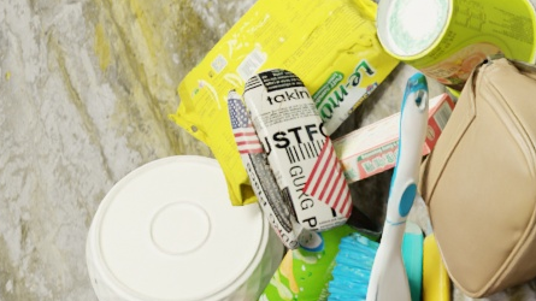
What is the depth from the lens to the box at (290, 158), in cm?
103.0
